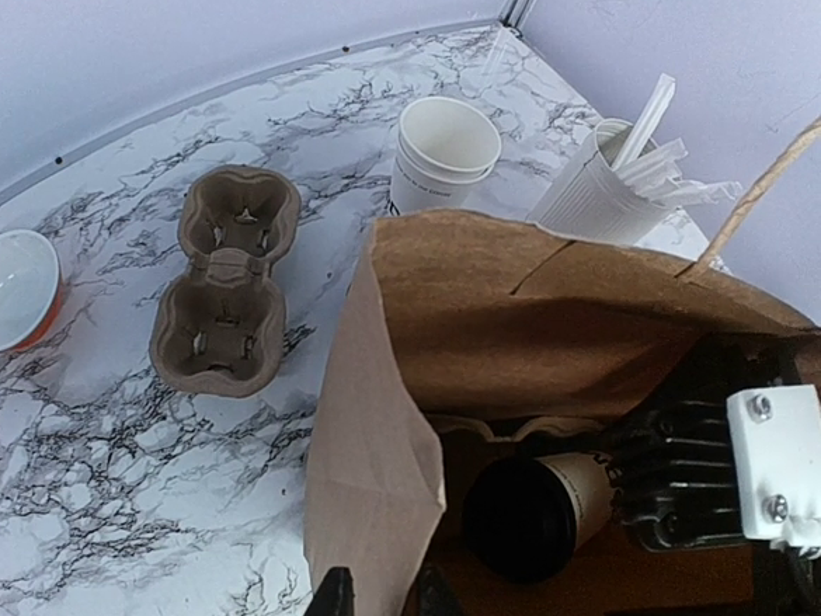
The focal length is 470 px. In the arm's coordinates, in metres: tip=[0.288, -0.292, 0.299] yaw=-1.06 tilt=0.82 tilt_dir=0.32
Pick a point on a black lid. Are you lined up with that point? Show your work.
Black lid: pixel (519, 526)
Going straight down, the gripper lands at: (384, 585)
Error right in the picture ≈ 0.125 m
Error up in the picture ≈ 0.004 m
Picture right, in the arm's axes = (cos(yaw), sin(yaw)) = (cos(-1.06), sin(-1.06)) = (0.489, -0.872)
Picture up, in the arm's axes = (-sin(yaw), cos(yaw)) = (0.872, 0.489)
Move = error right * picture right + error up * picture up = 0.125 * (0.489, -0.872) + 0.004 * (0.872, 0.489) = (0.065, -0.107) m
Target = tip + move = (0.288, -0.292) + (0.065, -0.107) = (0.353, -0.399) m
Distance to move = sqrt(0.065^2 + (-0.107)^2) = 0.125 m
Lined up (within 0.02 m)? 0.125 >= 0.02, so no
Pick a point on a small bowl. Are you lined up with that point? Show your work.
Small bowl: pixel (4, 309)
Going straight down, the gripper lands at: (384, 585)
Error right in the picture ≈ -0.304 m
Error up in the picture ≈ 0.171 m
Picture right, in the arm's axes = (cos(yaw), sin(yaw)) = (cos(-1.06), sin(-1.06)) = (0.489, -0.872)
Picture up, in the arm's axes = (-sin(yaw), cos(yaw)) = (0.872, 0.489)
Move = error right * picture right + error up * picture up = -0.304 * (0.489, -0.872) + 0.171 * (0.872, 0.489) = (0.000, 0.349) m
Target = tip + move = (0.288, -0.292) + (0.000, 0.349) = (0.288, 0.057) m
Distance to move = sqrt(0.000^2 + 0.349^2) = 0.349 m
Lined up (within 0.02 m)? 0.349 >= 0.02, so no
